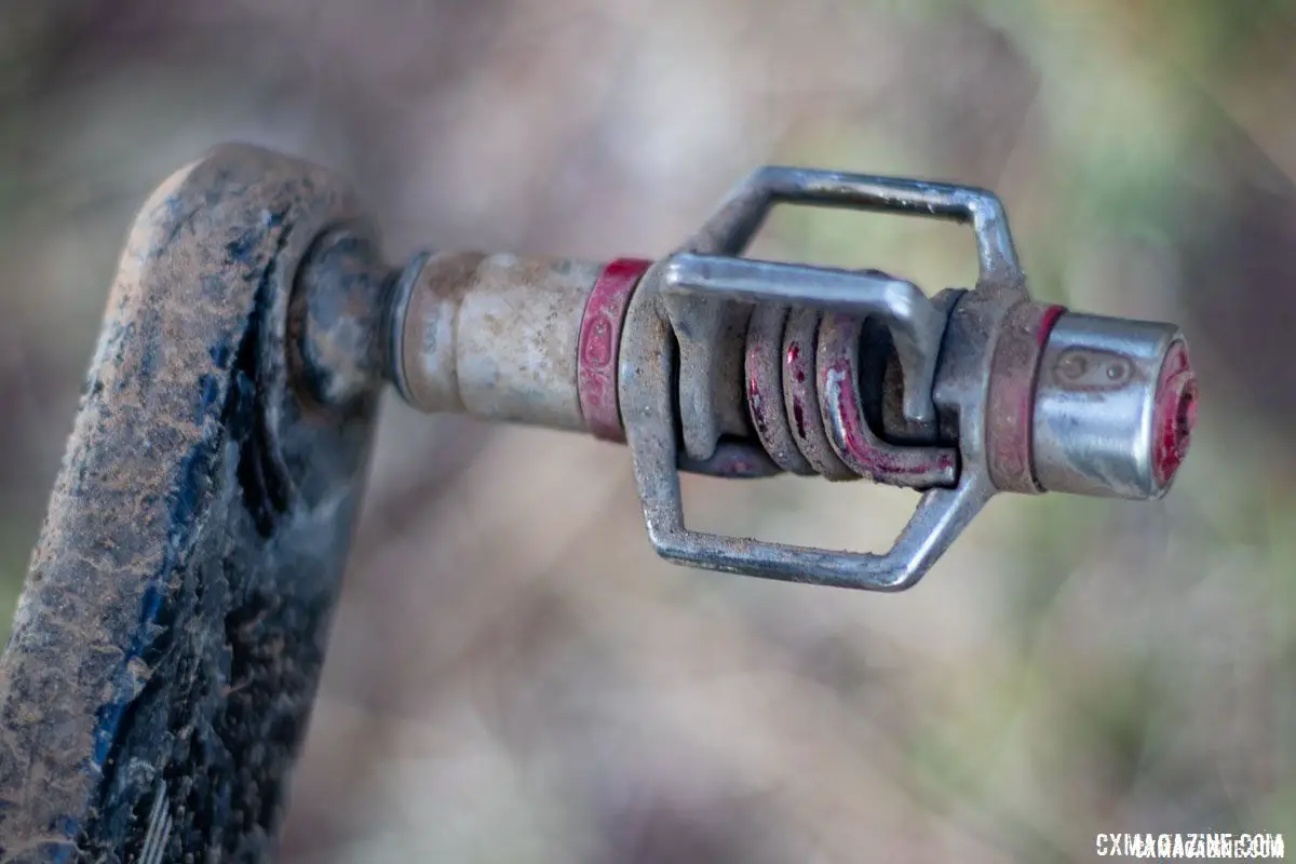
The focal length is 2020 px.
Measure the pedal spring for me, longest side. In cm, please. Tell me briefly.
It's 3 centimetres long.
how long is the red anodized ring at pixel column 605, row 346
In cm, please. Tell me briefly.
I'd guess 2 centimetres.
